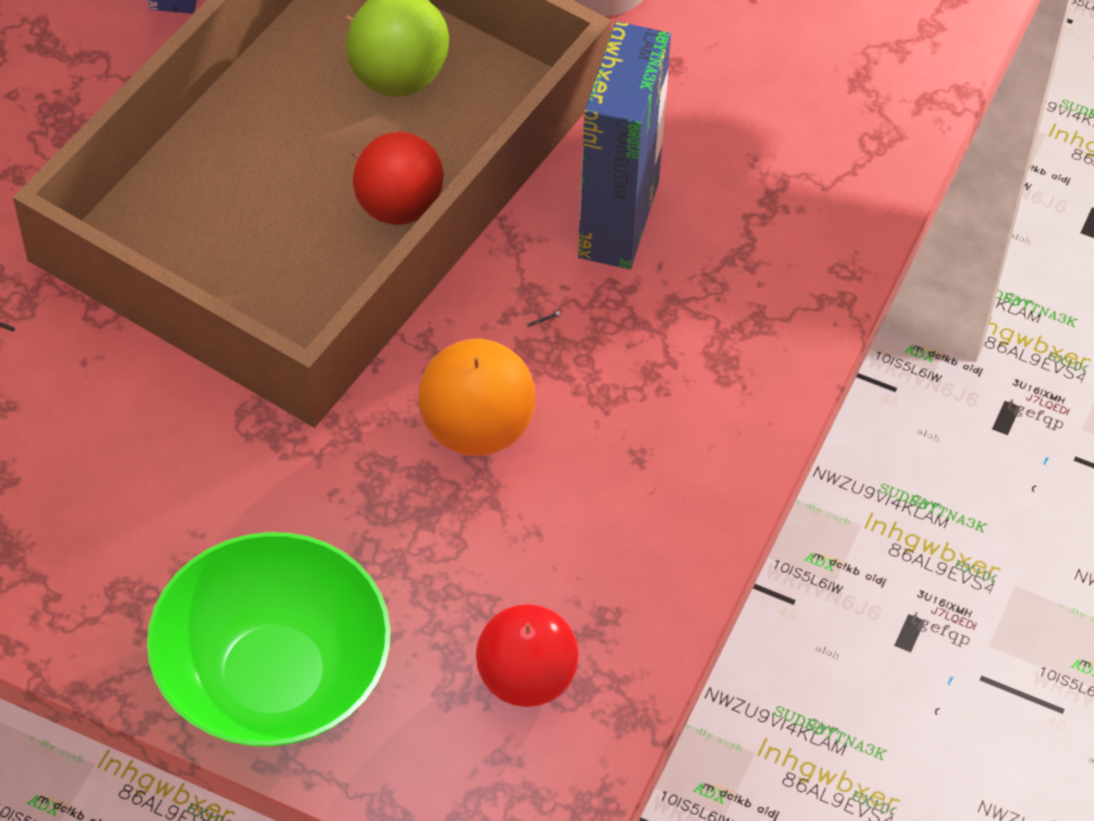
If I'm looking through this camera, how far away is the bowl at pixel [268, 639], in centimeters? A rough figure will do. Say it as you would aloud.
one hundred eighty-seven centimetres
Depth of the box at pixel [623, 144] from the viewer, in centimeters? A rough figure will do. Say it as you would aloud.
one hundred ninety-three centimetres
Could you estimate how far pixel [266, 331] is from the camera, in centimeters? A rough figure will do. Say it as you would aloud.
one hundred ninety-two centimetres
Which is nearest the camera out of pixel [330, 21] and pixel [183, 784]?
pixel [330, 21]
Between the bowl at pixel [268, 639] and the box at pixel [623, 144], what's the distance, in centimeters? A rough figure will do. Say it as you would aloud.
forty-two centimetres
